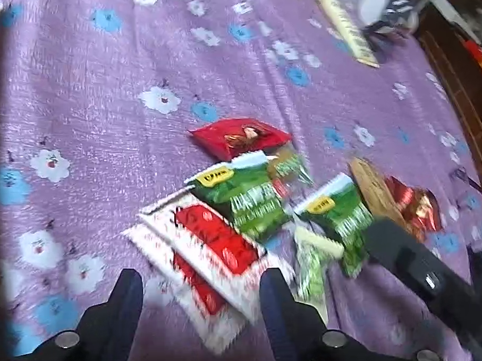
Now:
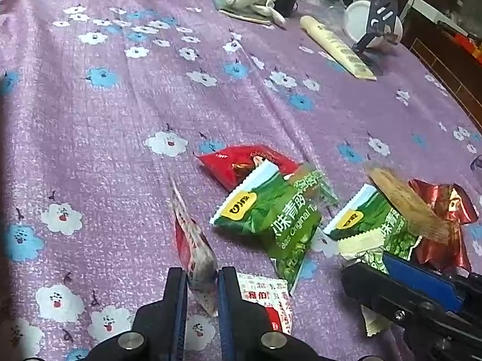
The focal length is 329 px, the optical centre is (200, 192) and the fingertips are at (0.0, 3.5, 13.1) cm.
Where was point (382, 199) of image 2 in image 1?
[355, 192]
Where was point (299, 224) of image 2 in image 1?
[261, 213]
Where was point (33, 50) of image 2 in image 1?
out of view
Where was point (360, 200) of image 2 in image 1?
[334, 188]
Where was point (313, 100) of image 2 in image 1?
[310, 77]
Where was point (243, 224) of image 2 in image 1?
[208, 191]
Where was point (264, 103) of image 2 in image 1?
[262, 72]
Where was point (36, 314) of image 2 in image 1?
[18, 257]
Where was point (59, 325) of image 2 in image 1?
[39, 270]
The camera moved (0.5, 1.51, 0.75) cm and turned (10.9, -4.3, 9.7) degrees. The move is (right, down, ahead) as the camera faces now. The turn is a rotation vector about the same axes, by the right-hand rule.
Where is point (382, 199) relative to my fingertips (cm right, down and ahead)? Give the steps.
In image 1: (355, 192)
Lens distortion: too large to triangulate
Estimated depth ≈ 19.5 cm
Right of the camera ≈ 12.2 cm
Down from the camera ≈ 0.5 cm
Offset = (right, down, depth) - fingertips = (12.2, 0.5, 19.5) - (0.0, 3.5, 13.1) = (12.2, -3.0, 6.4) cm
Would the fingertips close on that exact spot? no
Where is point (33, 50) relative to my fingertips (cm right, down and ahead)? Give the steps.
In image 1: out of view, so can't triangulate
Estimated depth ≈ 23.0 cm
Right of the camera ≈ -14.0 cm
Down from the camera ≈ -11.8 cm
Offset = (right, down, depth) - fingertips = (-14.0, -11.8, 23.0) - (0.0, 3.5, 13.1) = (-14.0, -15.3, 9.9) cm
Would the fingertips close on that exact spot? no
